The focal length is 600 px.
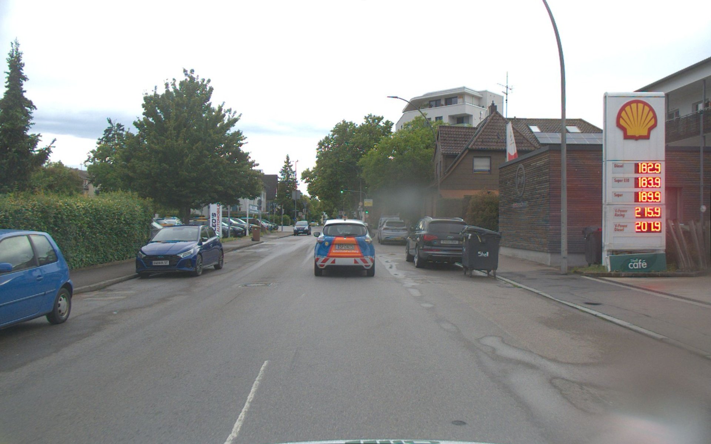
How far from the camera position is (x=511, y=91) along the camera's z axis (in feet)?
148

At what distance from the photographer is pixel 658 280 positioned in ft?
52.9

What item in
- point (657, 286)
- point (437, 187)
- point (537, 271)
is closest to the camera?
point (657, 286)

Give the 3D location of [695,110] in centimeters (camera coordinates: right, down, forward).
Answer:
(1890, -585, 3383)

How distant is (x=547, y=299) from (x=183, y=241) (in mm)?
10609

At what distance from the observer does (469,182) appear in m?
42.6

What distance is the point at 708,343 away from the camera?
26.6 feet

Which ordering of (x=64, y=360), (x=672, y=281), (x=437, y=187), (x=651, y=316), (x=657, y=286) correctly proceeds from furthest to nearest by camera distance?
(x=437, y=187), (x=672, y=281), (x=657, y=286), (x=651, y=316), (x=64, y=360)

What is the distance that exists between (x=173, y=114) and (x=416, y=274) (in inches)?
706

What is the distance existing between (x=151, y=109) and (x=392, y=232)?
17.3 metres

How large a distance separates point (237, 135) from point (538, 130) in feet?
82.1

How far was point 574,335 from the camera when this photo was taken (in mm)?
8652

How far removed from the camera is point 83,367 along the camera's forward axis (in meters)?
6.70

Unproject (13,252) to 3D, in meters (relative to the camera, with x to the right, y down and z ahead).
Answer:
(-5.13, 0.48, 8.80)

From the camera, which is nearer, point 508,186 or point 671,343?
point 671,343

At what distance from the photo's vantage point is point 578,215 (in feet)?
64.7

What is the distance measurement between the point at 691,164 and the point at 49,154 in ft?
68.9

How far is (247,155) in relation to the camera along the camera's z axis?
32.3 meters

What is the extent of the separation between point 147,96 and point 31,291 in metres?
24.8

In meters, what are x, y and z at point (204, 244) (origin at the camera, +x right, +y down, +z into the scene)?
(-4.74, 0.75, 18.07)

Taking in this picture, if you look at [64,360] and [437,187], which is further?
[437,187]

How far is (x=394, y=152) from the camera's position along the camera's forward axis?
167 feet

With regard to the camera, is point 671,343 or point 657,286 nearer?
point 671,343
